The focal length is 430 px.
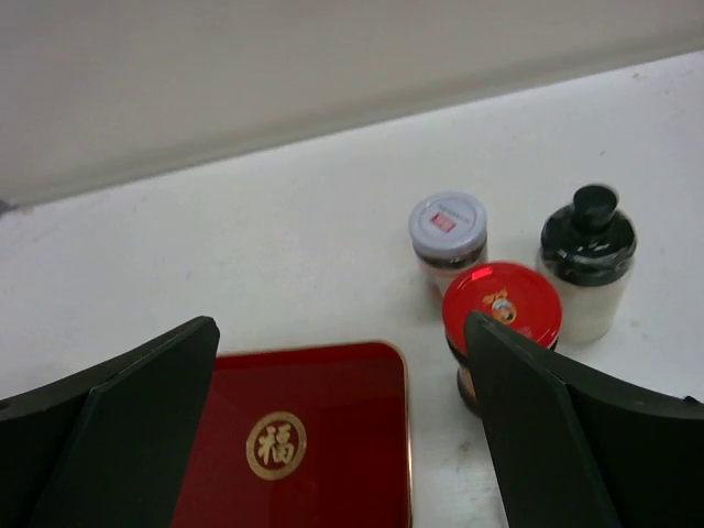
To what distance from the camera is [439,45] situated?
53.3 centimetres

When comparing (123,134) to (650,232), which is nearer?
(650,232)

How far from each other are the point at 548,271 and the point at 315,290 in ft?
0.781

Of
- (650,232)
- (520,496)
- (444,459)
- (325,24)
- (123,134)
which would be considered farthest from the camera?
(123,134)

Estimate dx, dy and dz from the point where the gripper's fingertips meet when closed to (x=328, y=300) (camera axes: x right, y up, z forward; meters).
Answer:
(-0.021, -0.015, 0.297)

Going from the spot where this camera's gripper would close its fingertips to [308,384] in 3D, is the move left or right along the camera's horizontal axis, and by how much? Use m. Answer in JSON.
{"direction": "left", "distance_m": 0.036}

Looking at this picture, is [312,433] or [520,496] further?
[312,433]

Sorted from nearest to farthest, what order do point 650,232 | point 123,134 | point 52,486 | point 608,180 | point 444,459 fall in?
point 52,486 → point 444,459 → point 650,232 → point 608,180 → point 123,134

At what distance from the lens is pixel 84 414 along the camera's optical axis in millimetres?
77

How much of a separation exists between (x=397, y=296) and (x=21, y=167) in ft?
2.231

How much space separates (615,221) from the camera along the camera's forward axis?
0.904 feet

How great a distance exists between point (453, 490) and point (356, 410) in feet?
0.320

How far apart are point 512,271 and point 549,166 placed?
272mm

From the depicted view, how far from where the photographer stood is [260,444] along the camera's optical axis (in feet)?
1.228

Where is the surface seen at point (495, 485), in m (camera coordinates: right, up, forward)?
(0.103, -0.158, 0.311)

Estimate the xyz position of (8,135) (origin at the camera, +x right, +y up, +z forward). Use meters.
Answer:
(-0.526, 0.201, 0.651)

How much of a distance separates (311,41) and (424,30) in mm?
137

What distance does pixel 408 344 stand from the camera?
0.394 metres

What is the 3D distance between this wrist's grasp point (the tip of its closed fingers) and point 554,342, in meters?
0.145

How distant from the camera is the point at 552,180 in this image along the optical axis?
1.501 ft

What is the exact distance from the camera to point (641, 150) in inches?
17.71

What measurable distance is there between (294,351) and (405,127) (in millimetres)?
338

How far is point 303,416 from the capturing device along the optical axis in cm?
37.9

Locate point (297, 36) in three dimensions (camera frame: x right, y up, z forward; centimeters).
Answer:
(-6.9, 28.3, 52.5)

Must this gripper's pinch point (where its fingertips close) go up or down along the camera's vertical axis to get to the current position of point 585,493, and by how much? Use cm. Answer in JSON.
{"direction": "down", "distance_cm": 1.8}

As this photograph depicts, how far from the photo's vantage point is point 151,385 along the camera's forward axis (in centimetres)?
10.1

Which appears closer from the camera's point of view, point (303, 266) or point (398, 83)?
point (303, 266)
